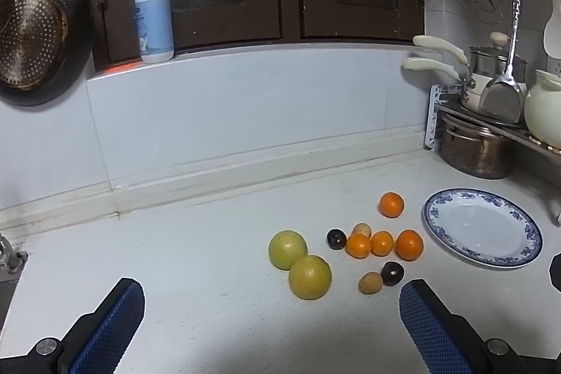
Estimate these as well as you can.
- Which way should a wrist camera swing, left or right, to re-center its view from the orange @ (408, 243) to the yellow-green fruit @ (310, 273)?
- Left
- If the arm's fingers were set just wide enough for the steel pot @ (473, 149), would they be too wide for the yellow-green fruit @ (310, 273)?
- Yes
- Is the left half of the image free of the steel pot @ (473, 149)?
- Yes
- If sunlight bounced off a mirror at the yellow-green fruit @ (310, 273) and landed on the orange @ (408, 243), which way in the frame would the reflected light travel, left or right?
- Right
- Standing equally far from each, which of the steel pot @ (473, 149) or the yellow-green fruit @ (310, 273) would call for the shorter focal length to fill the shot?
- The steel pot
